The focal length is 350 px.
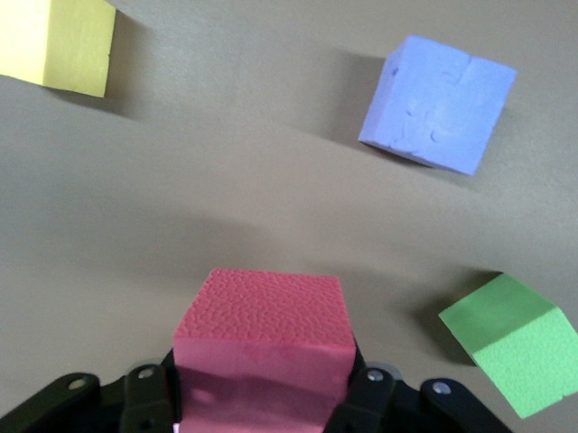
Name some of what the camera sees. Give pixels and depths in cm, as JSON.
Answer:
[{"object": "red block", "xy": [263, 346], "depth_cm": 11.1}]

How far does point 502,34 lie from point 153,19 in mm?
241

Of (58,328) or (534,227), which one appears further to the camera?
(58,328)

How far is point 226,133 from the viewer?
0.850ft

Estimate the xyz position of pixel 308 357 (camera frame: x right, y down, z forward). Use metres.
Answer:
(0.005, 0.044, 0.111)

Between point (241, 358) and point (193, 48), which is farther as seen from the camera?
point (193, 48)

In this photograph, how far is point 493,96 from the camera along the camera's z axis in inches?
7.38

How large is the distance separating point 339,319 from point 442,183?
0.172 meters

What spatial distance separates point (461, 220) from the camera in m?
0.262

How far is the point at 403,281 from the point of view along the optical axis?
276 millimetres

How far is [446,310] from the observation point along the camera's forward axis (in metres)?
0.276

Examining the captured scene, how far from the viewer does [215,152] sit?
0.263 meters

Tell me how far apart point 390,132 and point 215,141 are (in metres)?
0.131

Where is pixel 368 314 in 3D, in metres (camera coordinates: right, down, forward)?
(0.062, 0.076, 0.283)

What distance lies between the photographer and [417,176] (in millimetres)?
257

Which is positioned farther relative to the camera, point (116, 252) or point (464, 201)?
point (116, 252)

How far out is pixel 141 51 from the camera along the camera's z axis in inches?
9.86

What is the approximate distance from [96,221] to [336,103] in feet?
0.690
